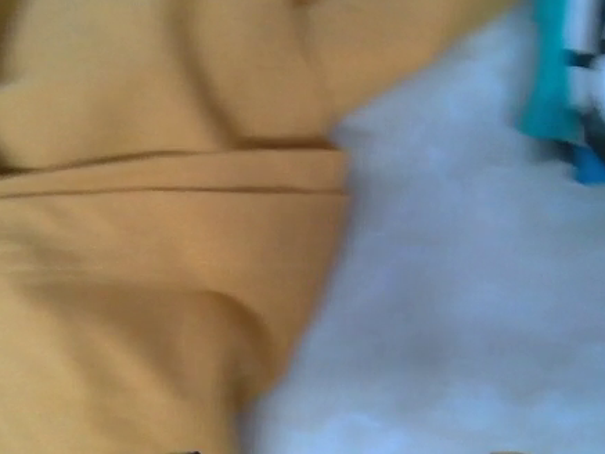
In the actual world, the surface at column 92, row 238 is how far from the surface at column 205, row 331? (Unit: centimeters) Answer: 4.4 centimeters.
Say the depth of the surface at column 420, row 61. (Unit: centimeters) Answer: 19.7 centimeters.
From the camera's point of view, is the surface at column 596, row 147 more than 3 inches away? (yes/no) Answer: Yes.
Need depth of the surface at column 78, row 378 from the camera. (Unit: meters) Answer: 0.154 meters.
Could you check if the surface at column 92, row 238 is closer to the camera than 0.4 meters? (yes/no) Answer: Yes.
